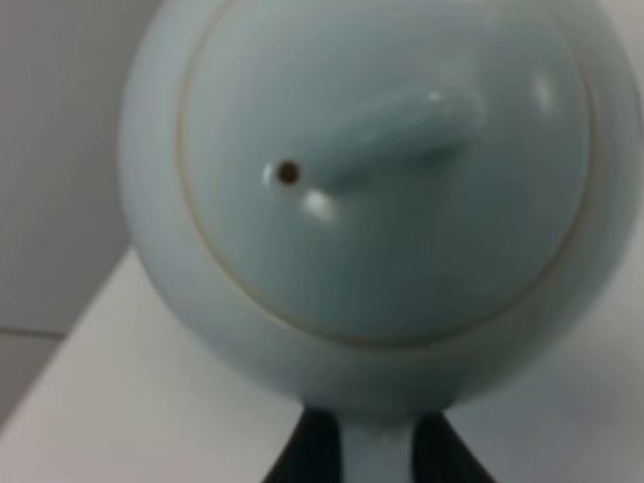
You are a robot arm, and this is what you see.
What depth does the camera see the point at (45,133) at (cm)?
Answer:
34.4cm from the camera.
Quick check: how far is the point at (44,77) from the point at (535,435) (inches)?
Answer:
Around 10.1in, point to point.
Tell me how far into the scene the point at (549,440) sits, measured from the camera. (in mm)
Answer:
Somewhere near 248mm.
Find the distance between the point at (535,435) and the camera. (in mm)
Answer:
Roughly 250mm from the viewpoint.
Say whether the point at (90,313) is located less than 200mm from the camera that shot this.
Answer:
Nope.
